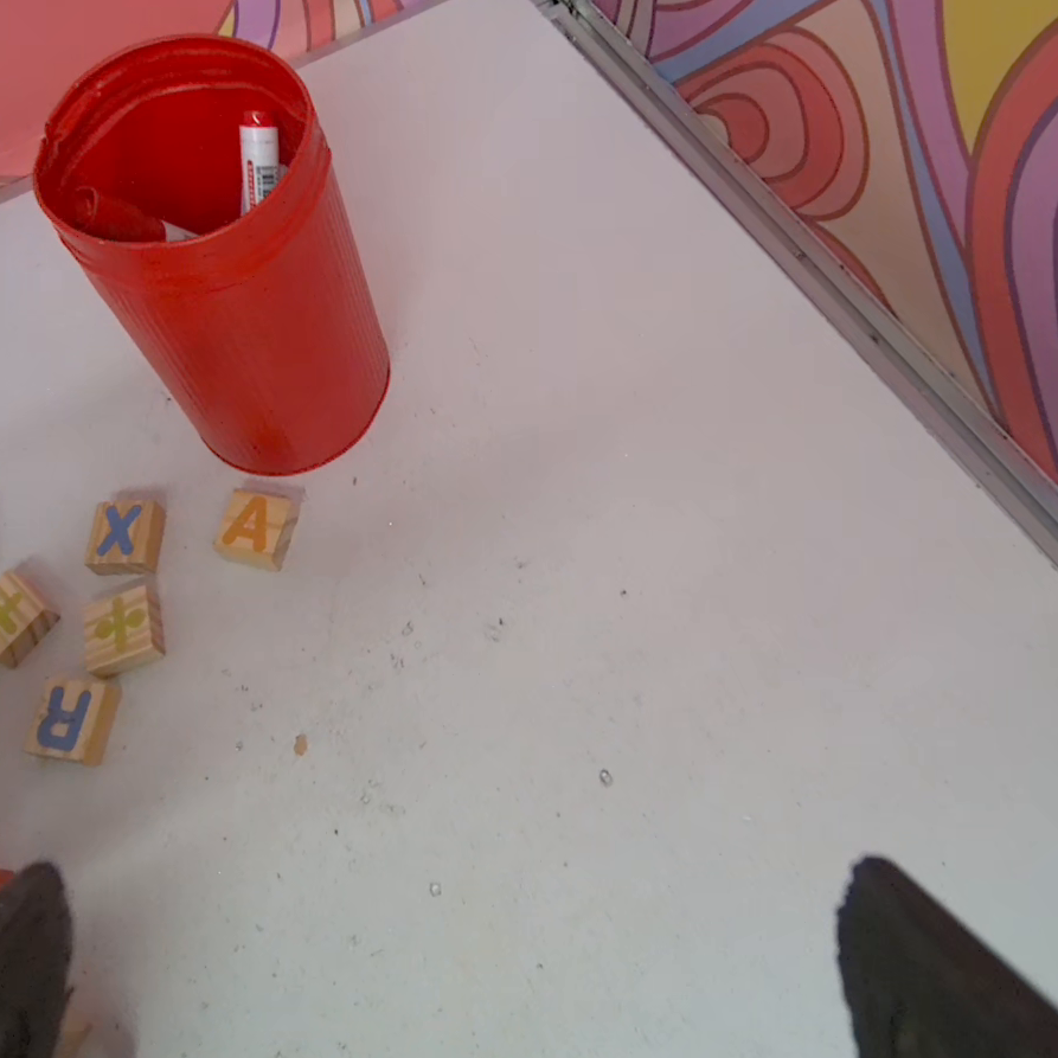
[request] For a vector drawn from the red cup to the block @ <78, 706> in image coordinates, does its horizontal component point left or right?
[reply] left
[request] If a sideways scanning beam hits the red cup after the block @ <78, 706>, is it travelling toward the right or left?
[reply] right
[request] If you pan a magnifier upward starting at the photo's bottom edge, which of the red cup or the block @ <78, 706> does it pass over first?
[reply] the block
